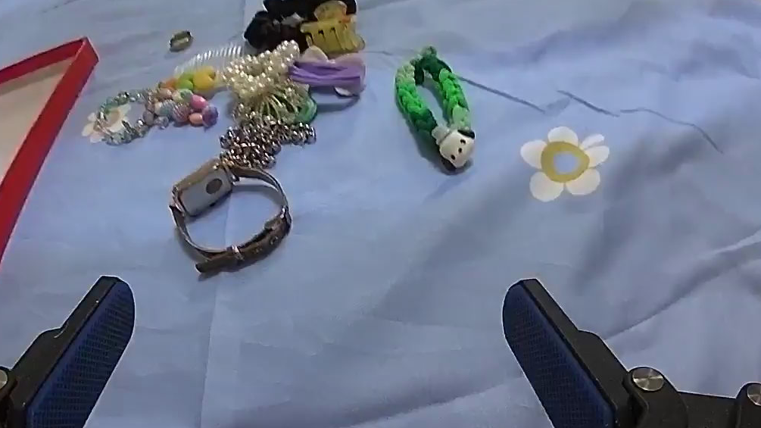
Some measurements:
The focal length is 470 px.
<question>How wide must the gripper open to fit around the wristwatch near [214, 181]?</question>
<answer>The real width of the wristwatch near [214, 181] is roughly 2.4 in.</answer>
<question>Give me the depth of the black scrunchie near [282, 17].</question>
<answer>The distance between the lens and the black scrunchie near [282, 17] is 14.9 in.</answer>
<question>I need the actual distance from the black scrunchie near [282, 17] to the wristwatch near [214, 181], not the on-screen one.</question>
<answer>The segment joining the black scrunchie near [282, 17] and the wristwatch near [214, 181] has a length of 6.9 in.</answer>
